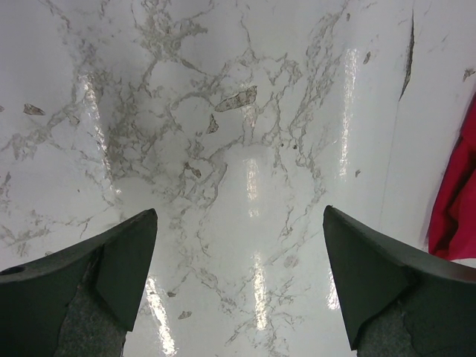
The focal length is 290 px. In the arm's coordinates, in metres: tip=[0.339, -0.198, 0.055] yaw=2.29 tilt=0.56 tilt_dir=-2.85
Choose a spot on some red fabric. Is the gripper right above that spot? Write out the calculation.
Red fabric: at (451, 230)
Going straight down, the gripper lands at: (222, 184)
Offset right in the picture: about 0.191 m
Offset up in the picture: about -0.058 m
Picture right, in the arm's axes = (cos(yaw), sin(yaw)) = (cos(2.29), sin(2.29)) = (-0.659, 0.752)
Picture up, in the arm's axes = (-sin(yaw), cos(yaw)) = (-0.752, -0.659)
Move = offset right * picture right + offset up * picture up = 0.191 * (-0.659, 0.752) + (-0.058) * (-0.752, -0.659) = (-0.082, 0.182) m
Target = tip + move = (0.339, -0.198) + (-0.082, 0.182) = (0.257, -0.016) m
Distance to move = sqrt((-0.082)^2 + 0.182^2) = 0.200 m
Lined up (within 0.02 m)? 0.200 >= 0.02, so no
